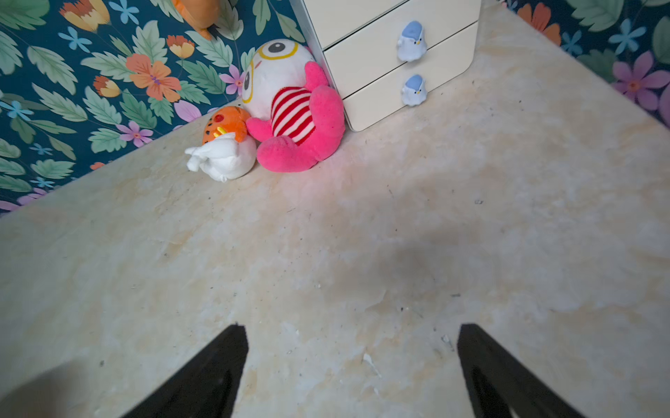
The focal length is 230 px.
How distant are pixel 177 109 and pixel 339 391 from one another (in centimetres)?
54.7

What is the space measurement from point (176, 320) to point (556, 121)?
0.467m

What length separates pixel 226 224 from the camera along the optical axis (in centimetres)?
31.9

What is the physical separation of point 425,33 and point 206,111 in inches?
17.75

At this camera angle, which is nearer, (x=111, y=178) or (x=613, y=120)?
(x=613, y=120)

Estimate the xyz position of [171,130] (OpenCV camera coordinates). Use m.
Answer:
(-0.365, -0.151, 0.504)

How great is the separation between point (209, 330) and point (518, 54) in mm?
478

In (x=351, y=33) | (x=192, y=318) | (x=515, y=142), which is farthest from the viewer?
(x=192, y=318)

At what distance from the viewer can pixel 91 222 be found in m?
0.425

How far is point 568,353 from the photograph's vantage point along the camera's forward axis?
166mm

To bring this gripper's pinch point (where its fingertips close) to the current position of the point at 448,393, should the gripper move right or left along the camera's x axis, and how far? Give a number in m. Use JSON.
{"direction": "right", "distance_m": 0.075}

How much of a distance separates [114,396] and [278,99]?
35.9 centimetres

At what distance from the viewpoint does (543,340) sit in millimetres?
173

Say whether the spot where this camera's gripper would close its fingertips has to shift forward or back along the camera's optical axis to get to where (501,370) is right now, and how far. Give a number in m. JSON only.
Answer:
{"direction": "back", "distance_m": 0.024}

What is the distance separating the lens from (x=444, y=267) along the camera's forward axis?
0.704ft

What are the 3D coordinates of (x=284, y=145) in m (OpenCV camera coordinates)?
(-0.062, -0.062, 0.260)

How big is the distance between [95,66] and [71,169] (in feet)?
0.830

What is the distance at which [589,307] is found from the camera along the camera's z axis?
0.567ft

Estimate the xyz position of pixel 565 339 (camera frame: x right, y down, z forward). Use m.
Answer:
(0.162, 0.091, 0.170)

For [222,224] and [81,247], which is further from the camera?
[81,247]

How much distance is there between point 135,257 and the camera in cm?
34.5

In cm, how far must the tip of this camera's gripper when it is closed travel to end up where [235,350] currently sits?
4.5

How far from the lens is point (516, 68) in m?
0.285

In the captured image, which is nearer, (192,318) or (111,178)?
(192,318)

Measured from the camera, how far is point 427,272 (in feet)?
0.712

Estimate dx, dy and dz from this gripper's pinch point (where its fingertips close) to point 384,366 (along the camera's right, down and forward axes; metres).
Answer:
(0.031, 0.074, 0.100)

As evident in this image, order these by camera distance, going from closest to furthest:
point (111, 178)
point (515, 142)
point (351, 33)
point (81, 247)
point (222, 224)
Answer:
point (351, 33), point (515, 142), point (222, 224), point (81, 247), point (111, 178)
